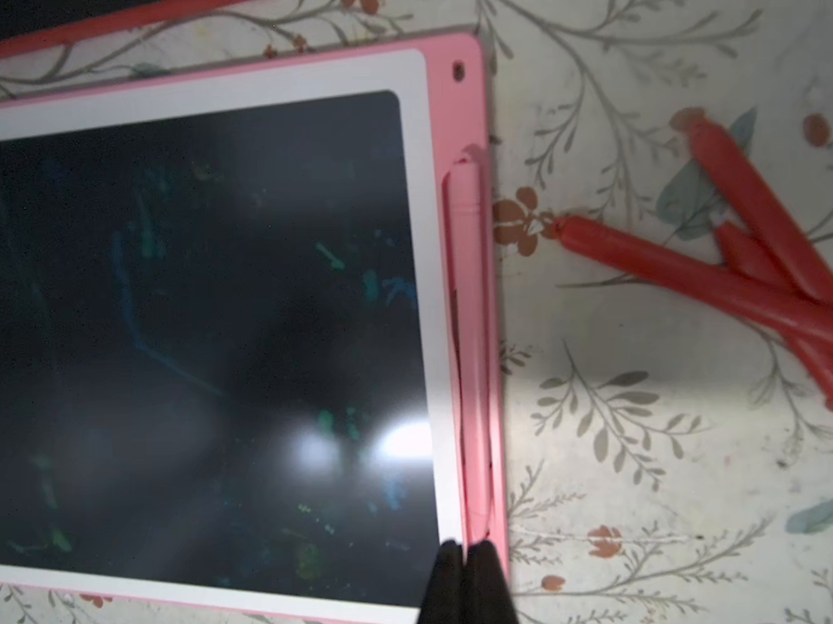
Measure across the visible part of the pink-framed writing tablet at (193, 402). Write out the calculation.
True span ≈ 19.1 cm
Endpoints: (179, 75), (203, 606)
Span in the image = √((203 − 179)² + (606 − 75)²) = 532 px
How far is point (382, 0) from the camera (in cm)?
11.6
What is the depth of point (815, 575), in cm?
13.3
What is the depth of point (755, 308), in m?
0.11
